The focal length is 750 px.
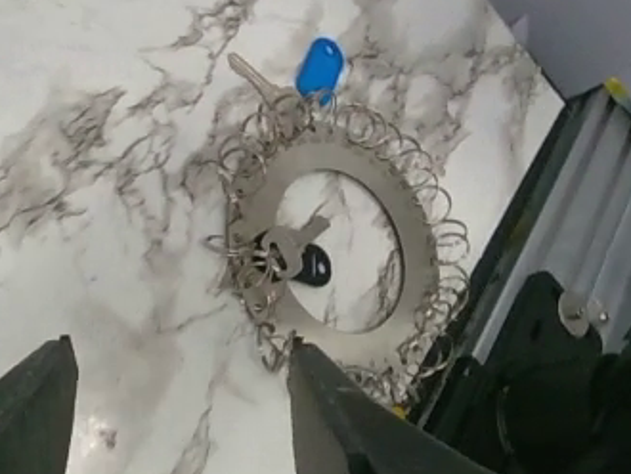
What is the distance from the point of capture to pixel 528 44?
0.624m

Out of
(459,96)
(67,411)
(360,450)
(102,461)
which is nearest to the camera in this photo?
(360,450)

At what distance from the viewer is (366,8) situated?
0.463 m

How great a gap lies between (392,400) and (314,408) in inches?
11.11

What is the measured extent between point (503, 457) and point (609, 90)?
336 millimetres

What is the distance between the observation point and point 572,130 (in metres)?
0.583

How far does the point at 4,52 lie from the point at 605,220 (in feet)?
1.410

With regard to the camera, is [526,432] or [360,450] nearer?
[360,450]

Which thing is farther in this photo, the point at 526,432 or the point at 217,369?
the point at 526,432

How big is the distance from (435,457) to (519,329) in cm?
38.0

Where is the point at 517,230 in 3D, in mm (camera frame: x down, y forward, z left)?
(-4, 498, -126)

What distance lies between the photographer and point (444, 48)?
50.3cm

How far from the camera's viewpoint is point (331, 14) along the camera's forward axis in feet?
1.450

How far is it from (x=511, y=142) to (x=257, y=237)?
0.769 ft

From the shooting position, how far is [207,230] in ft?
1.126

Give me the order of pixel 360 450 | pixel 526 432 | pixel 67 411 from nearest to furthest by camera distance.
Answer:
pixel 360 450, pixel 67 411, pixel 526 432

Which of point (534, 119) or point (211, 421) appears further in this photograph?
point (534, 119)

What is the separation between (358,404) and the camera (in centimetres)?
11.1

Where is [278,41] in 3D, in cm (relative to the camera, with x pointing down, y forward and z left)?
(-10.5, 40.8, 2.1)

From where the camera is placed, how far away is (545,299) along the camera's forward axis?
0.479m

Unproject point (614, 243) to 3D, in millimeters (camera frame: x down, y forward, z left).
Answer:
(5, 559, -208)

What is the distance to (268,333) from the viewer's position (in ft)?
1.139

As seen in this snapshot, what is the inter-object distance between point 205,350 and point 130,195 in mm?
75
